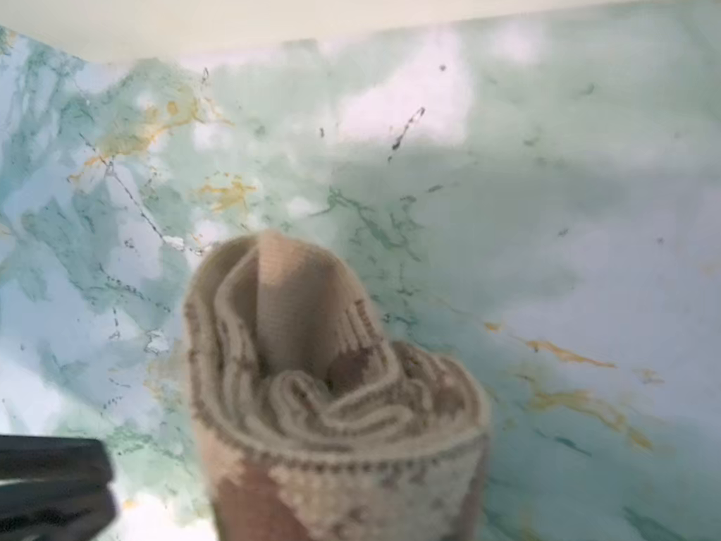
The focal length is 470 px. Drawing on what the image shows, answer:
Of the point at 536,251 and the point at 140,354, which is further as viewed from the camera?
the point at 140,354

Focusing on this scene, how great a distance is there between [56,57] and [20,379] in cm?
13.5

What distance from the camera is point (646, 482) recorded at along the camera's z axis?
104 millimetres

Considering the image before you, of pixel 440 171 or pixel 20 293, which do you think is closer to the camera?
pixel 440 171

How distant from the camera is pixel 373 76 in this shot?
133 mm

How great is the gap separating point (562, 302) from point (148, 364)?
14.1 centimetres

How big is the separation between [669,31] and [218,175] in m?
0.121

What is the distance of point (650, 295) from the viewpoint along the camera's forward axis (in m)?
0.105

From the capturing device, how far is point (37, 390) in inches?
7.98

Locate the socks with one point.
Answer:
[337, 493]

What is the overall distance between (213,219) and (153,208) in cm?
3.0

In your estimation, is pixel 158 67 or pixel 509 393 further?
pixel 158 67

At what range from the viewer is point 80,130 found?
0.188 metres

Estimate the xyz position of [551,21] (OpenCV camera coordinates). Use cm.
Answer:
(4.2, -5.1, 11.5)

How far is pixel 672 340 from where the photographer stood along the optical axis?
0.103 metres

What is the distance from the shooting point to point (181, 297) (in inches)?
6.44

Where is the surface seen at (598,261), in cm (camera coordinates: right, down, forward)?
(5.2, -0.1, 10.9)

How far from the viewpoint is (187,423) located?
6.40 inches
